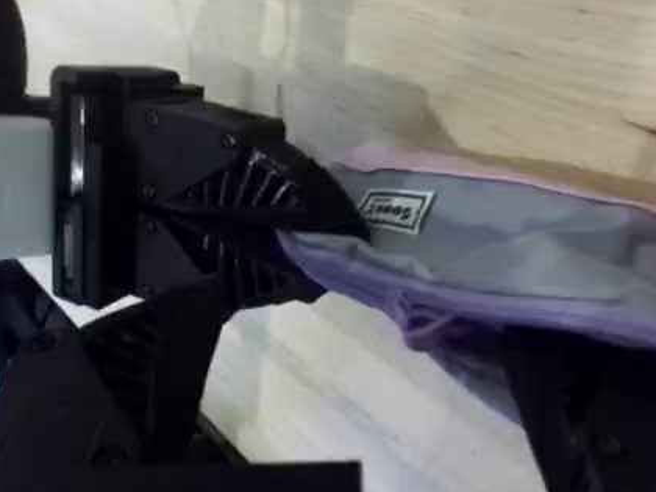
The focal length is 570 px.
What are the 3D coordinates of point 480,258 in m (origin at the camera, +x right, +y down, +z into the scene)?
(0.056, 0.005, 0.207)

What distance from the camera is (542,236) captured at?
0.675 ft

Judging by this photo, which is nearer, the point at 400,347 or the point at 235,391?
the point at 400,347

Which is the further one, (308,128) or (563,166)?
(308,128)

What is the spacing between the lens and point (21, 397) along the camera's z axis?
0.414 ft

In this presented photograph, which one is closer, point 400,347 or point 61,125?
point 61,125

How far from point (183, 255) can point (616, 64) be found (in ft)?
0.617

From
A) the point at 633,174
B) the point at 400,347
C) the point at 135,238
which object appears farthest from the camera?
the point at 400,347

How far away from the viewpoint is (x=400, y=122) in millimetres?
295

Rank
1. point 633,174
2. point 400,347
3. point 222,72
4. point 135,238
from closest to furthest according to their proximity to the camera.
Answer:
1. point 633,174
2. point 135,238
3. point 400,347
4. point 222,72

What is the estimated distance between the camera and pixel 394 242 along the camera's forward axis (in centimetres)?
22.2

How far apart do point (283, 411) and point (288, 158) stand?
0.279m

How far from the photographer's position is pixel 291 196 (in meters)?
0.223

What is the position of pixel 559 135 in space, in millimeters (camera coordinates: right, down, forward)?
(98, -47, 237)

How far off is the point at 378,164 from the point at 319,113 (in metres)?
0.077

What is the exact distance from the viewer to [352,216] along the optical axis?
9.12 inches

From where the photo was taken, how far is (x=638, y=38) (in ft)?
0.679

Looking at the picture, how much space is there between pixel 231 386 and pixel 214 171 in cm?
31.2

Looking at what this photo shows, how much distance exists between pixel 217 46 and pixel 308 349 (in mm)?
216

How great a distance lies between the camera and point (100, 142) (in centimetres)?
23.3

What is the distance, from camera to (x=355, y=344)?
1.203 ft

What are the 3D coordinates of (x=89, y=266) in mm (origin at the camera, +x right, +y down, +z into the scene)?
(-100, 9, 246)

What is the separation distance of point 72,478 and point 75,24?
0.516 m
